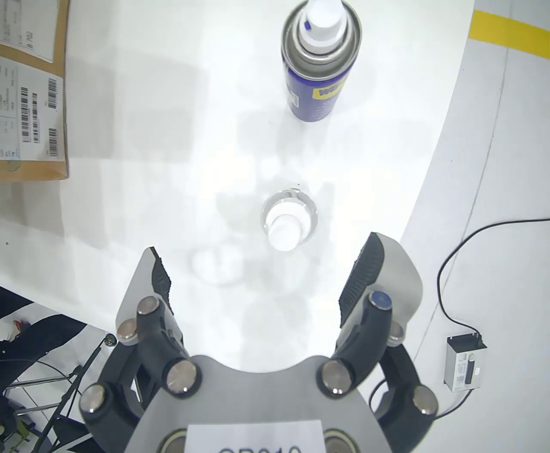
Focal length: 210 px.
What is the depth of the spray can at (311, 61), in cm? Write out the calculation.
Physical size ≈ 3.8 cm
Opposite edges: (282, 61), (355, 61)
Apparent size = 355 − 282 = 73 px
Depth = focal length × physical size / apparent size = 210 × 3.8 / 73 = 10.9 cm
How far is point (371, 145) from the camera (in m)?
0.190
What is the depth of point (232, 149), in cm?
21.2
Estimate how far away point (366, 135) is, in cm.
18.8
